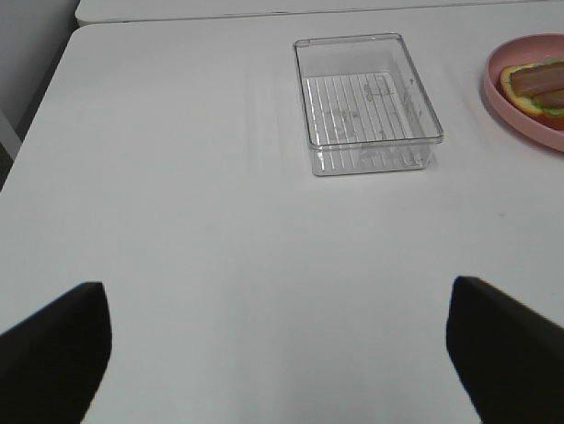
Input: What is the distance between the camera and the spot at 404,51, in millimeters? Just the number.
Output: 532
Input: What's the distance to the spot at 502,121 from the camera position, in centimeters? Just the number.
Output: 52.6
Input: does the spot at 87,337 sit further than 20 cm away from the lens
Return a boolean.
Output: false
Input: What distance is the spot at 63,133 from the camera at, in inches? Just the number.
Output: 20.9
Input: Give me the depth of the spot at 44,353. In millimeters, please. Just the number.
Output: 90
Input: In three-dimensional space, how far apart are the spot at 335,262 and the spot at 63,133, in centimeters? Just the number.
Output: 35.3
